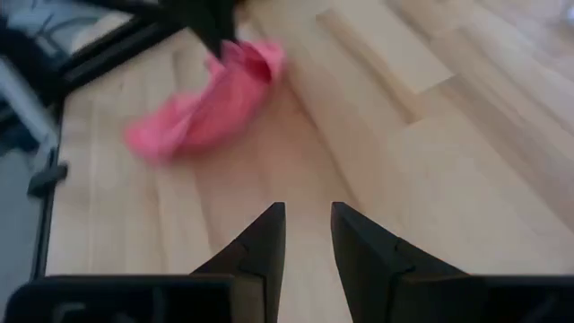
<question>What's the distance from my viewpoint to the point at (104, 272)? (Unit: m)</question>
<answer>In this image, the depth of the point at (104, 272) is roughly 0.292m.</answer>
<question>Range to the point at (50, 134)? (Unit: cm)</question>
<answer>In camera coordinates, the point at (50, 134) has a depth of 42.6cm.</answer>
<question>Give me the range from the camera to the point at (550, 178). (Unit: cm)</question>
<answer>Seen from the camera, the point at (550, 178) lies at a depth of 20.8cm.</answer>
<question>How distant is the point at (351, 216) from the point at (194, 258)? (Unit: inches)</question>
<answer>The distance of the point at (194, 258) from the point at (351, 216) is about 8.5in.</answer>
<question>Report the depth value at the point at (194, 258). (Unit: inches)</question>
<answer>The distance between the lens and the point at (194, 258) is 10.5in.</answer>
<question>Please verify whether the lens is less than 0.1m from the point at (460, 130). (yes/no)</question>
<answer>no</answer>
